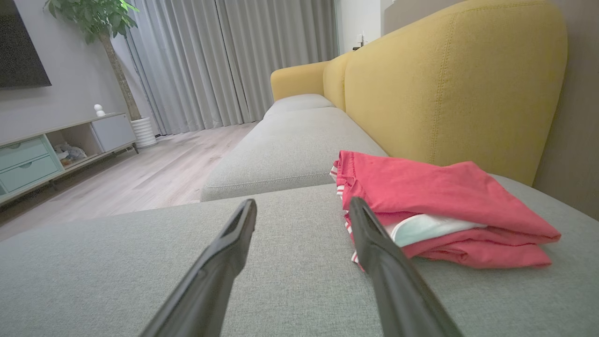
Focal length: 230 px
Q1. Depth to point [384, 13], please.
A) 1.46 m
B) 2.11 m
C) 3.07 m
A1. A)

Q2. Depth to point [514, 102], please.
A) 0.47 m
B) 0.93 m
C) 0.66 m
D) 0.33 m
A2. A)

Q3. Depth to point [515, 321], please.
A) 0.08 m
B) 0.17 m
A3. B)

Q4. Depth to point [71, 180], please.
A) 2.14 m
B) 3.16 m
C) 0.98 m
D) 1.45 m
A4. A)

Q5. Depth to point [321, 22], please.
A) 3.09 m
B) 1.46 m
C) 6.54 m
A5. A)

